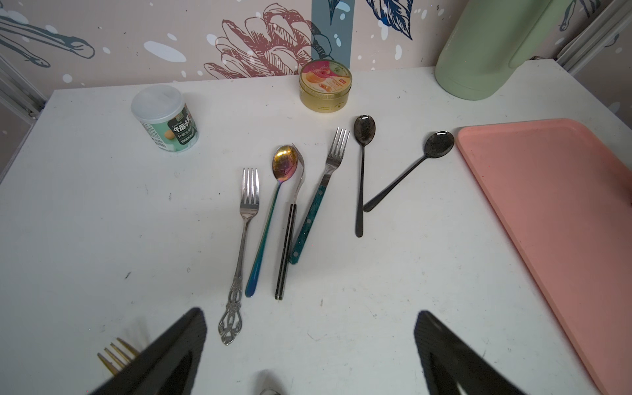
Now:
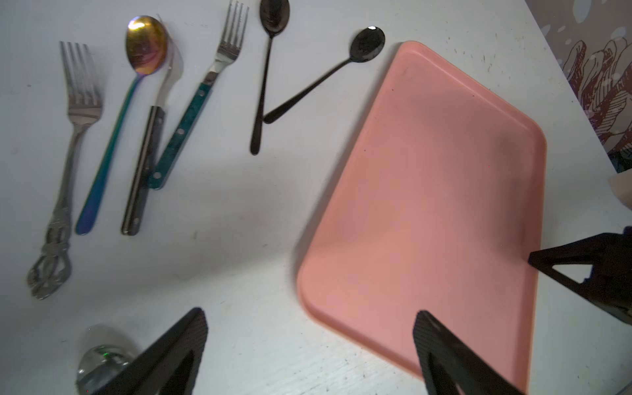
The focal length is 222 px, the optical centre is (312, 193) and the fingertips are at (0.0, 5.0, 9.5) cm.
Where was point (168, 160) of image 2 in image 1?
[301, 242]
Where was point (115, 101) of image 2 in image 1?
[265, 200]
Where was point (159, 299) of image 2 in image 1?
[299, 354]
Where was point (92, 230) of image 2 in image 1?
[254, 294]
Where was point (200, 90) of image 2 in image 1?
[319, 190]
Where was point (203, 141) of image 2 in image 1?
[322, 227]
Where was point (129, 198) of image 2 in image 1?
[279, 271]
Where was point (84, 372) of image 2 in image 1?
out of view
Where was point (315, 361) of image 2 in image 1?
out of view
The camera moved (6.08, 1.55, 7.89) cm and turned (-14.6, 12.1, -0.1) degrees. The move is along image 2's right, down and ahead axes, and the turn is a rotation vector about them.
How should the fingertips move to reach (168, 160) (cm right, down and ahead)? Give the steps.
In image 1: (301, 242)
Lens distortion: small
With the camera's turn undone = (301, 242) rotated by (14.6, -12.1, 0.1) degrees = (253, 185)
Shift in x = 253 - 168 = 85 px
Pixels from centre = 253 - 312 = -59 px
Depth = (focal length * move right - pixels from centre * move ahead) / shift = (222 * 6.08 - (-59) * 7.89) / 85 = (1349.76 - (-465.51)) / 85 = 1815.27 / 85 = 21.4 cm
Right of the camera ≈ -13.9 cm
Down from the camera ≈ -3.0 cm
Offset = (right, down, depth) - fingertips = (-13.9, -3.0, 21.4) - (0.0, 5.0, 9.5) = (-13.9, -8.0, 11.9) cm
Would closing now pinch that exact spot? no
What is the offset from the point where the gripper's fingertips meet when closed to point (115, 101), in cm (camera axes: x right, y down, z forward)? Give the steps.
In image 1: (265, 200)
Lens distortion: small
With the camera's turn undone = (265, 200) rotated by (14.6, -12.1, 0.1) degrees = (211, 141)
Shift in x = 211 - 115 = 96 px
Pixels from centre = 211 - 312 = -101 px
Depth = (focal length * move right - pixels from centre * move ahead) / shift = (222 * 6.08 - (-101) * 7.89) / 96 = (1349.76 - (-796.89)) / 96 = 2146.65 / 96 = 22.4 cm
Right of the camera ≈ -20.0 cm
Down from the camera ≈ -8.7 cm
Offset = (right, down, depth) - fingertips = (-20.0, -8.7, 22.4) - (0.0, 5.0, 9.5) = (-20.0, -13.7, 12.9) cm
Would closing now pinch that exact spot? no
